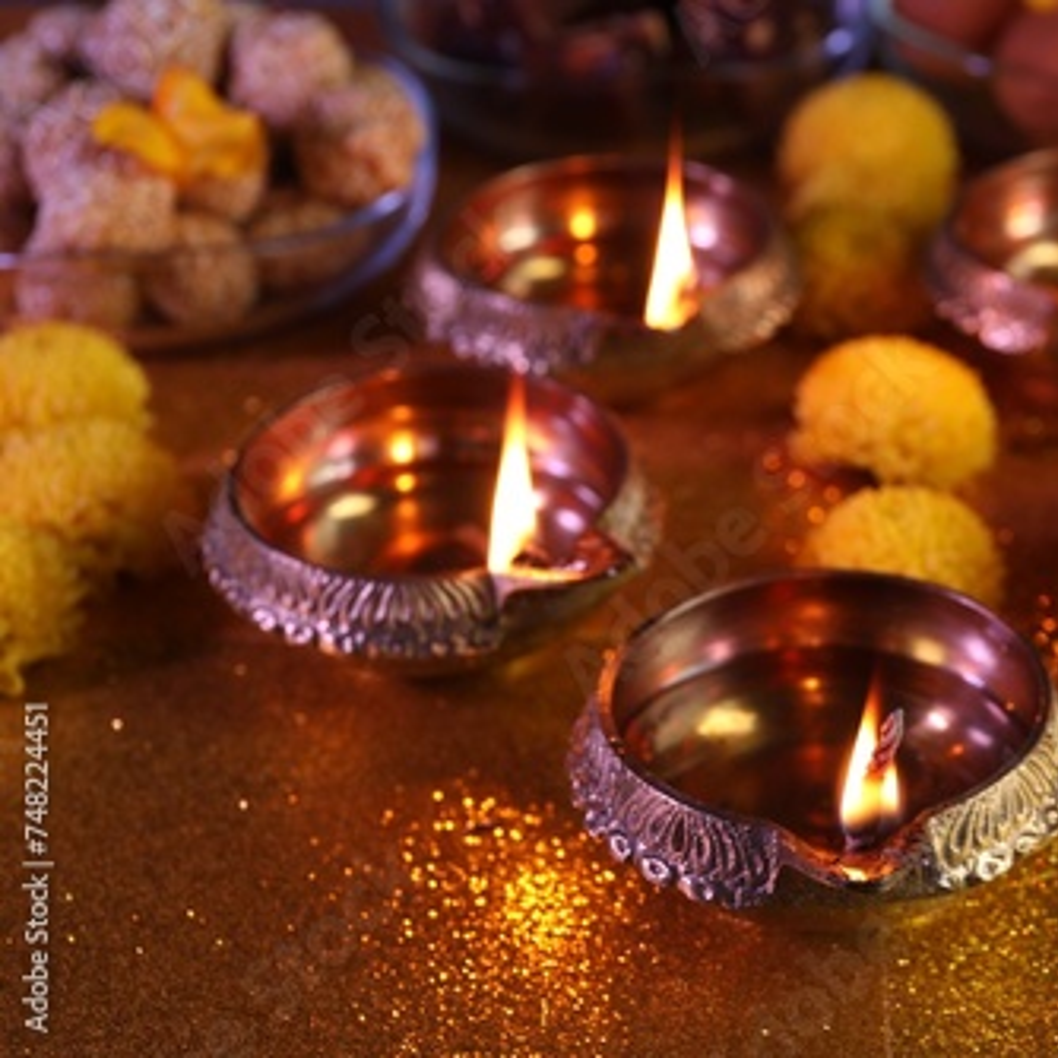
| spatial distance the lit diya lamp seen at <822, 742> to the lamp flame seen at <673, 254> (inches) | 4.6 |
| the yellow marigold flower seen at <894, 413> depth from viewpoint (inches) | 23.4 |
| the spot at <521, 426> depth (from camera) (inches) | 22.8 |
| the lamp flame seen at <673, 254> z-depth (inches) | 24.4 |
| Euclidean the spot at <191, 242>–the yellow marigold flower seen at <894, 413> (inches) | 5.3 |
| estimated depth of the lit diya lamp seen at <822, 742> (inches) | 21.3 |
| the spot at <1050, 172> depth estimate (inches) | 26.2 |
